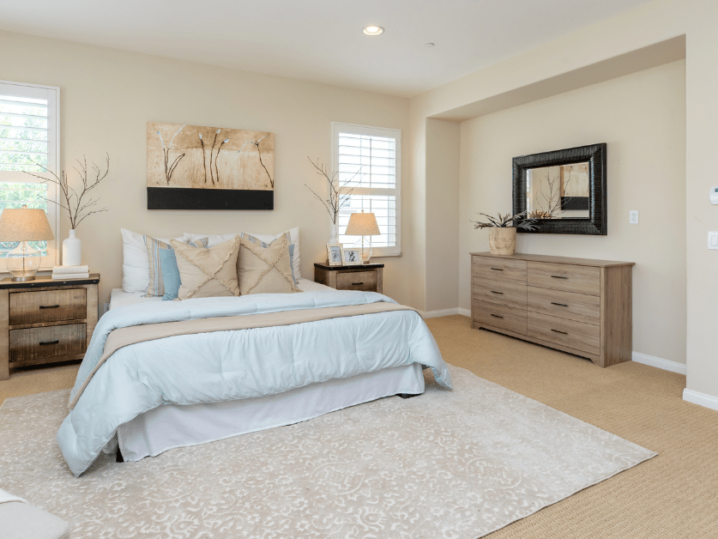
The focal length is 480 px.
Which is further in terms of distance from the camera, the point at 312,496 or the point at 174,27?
the point at 174,27

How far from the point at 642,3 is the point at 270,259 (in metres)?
3.14

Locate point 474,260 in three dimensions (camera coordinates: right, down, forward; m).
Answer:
(1.18, -0.09, 4.96)

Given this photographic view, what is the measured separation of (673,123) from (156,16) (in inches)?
152

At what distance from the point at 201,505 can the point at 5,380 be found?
2.40 meters

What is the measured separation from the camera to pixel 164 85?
4.28 metres

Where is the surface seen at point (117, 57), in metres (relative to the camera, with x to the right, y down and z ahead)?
(-2.06, -1.81, 4.08)

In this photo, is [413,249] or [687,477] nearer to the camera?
[687,477]

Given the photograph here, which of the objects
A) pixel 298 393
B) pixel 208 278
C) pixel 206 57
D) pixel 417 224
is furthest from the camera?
pixel 417 224

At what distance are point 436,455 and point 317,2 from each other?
2.92 metres

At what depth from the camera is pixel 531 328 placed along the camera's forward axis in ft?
14.3

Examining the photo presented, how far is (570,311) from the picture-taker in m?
3.97

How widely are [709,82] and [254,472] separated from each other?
3.32 meters

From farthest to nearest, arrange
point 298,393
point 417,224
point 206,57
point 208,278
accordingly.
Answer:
point 417,224
point 206,57
point 208,278
point 298,393

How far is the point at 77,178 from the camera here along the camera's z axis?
155 inches

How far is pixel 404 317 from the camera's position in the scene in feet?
9.96

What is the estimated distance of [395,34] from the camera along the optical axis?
150 inches

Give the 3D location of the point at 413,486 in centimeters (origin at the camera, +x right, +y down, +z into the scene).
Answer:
(23, 91, 203)

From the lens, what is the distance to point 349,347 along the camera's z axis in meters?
2.79

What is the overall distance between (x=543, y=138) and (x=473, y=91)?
817mm

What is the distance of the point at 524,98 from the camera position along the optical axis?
460 cm

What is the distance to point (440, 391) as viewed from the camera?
317 cm

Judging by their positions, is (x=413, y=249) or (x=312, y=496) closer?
(x=312, y=496)
